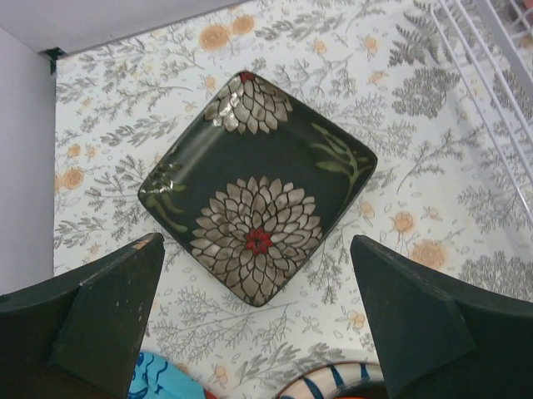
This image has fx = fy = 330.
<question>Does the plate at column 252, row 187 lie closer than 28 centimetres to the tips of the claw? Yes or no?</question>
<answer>yes</answer>
